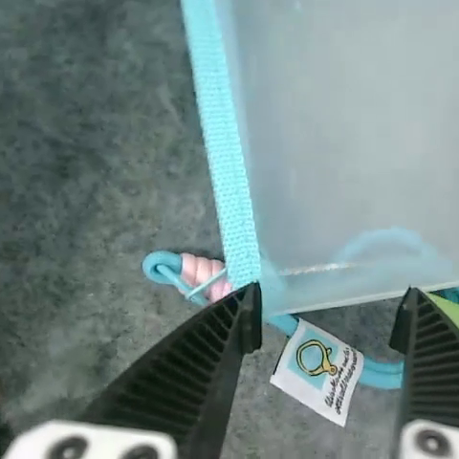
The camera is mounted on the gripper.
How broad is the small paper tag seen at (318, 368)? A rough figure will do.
It measures about 3 centimetres.
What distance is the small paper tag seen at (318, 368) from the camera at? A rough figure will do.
17 centimetres.
